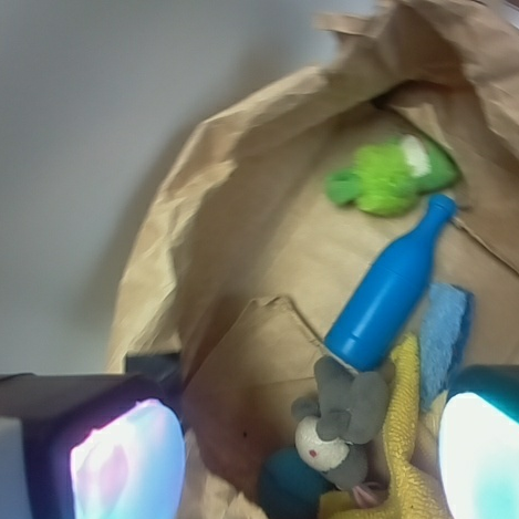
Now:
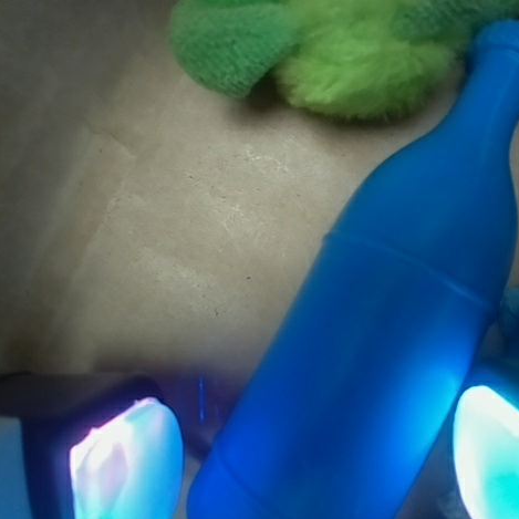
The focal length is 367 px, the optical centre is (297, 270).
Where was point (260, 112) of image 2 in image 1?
[347, 210]
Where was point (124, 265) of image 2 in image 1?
[294, 257]
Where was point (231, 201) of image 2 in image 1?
[333, 240]
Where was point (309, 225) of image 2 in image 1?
[359, 251]
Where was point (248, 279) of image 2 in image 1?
[335, 267]
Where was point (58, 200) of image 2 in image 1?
[274, 232]
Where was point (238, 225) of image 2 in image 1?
[334, 248]
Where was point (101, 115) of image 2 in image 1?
[292, 205]
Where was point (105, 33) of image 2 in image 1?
[297, 176]
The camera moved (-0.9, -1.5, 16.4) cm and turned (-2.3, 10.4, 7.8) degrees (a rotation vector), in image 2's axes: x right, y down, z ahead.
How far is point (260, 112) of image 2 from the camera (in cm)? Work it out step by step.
In image 1: (347, 210)
Lens distortion: small
Without the rotation = (347, 210) rotated by (2.3, -10.4, -7.8) degrees = (271, 193)
Disparity in y = 193 − 112 = 81 px
Pixels from centre = 193 − 270 = -77 px
Depth = (focal length × move down − pixels from centre × move ahead) ÷ disparity = (367 × (-1.5) − (-77) × 16.4) ÷ 81 = (-550.5 − (-1262.8)) ÷ 81 = 712.3 ÷ 81 = 8.8 cm
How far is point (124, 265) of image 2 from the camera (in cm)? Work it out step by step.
In image 1: (294, 257)
Lens distortion: small
Without the rotation = (294, 257) rotated by (2.3, -10.4, -7.8) degrees = (224, 247)
Disparity in x = 224 − 124 = 100 px
Pixels from centre = 224 − 297 = -73 px
Depth = (focal length × move right − pixels from centre × move ahead) ÷ disparity = (367 × (-0.9) − (-73) × 16.4) ÷ 100 = (-330.3 − (-1197.2)) ÷ 100 = 866.9 ÷ 100 = 8.7 cm
